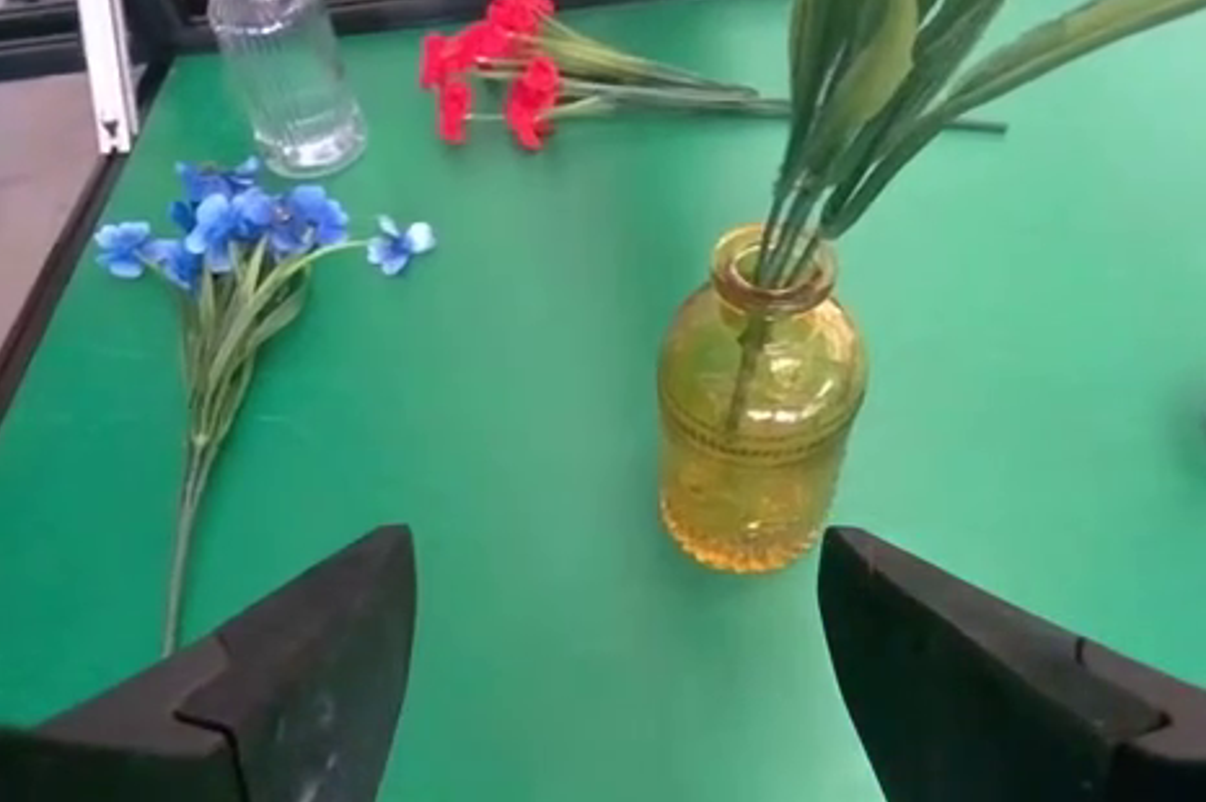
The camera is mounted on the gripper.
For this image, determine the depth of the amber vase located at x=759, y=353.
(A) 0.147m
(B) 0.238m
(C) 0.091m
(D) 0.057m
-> (B) 0.238m
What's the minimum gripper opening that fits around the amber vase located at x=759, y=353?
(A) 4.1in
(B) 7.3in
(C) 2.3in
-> (C) 2.3in
